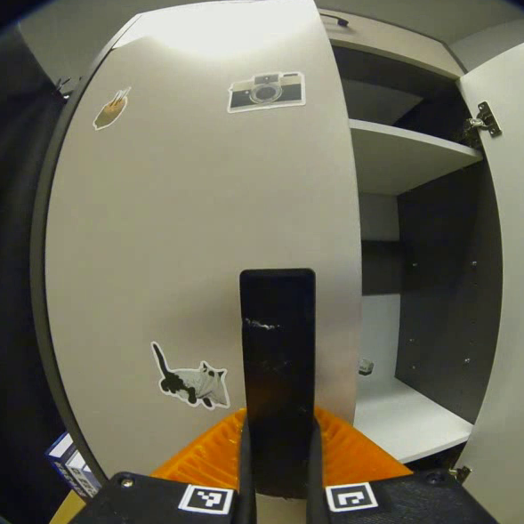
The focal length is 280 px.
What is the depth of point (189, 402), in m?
0.16
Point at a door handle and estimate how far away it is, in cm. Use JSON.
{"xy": [278, 362], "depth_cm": 10.7}
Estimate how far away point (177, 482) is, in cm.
6.7
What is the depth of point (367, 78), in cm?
30.6
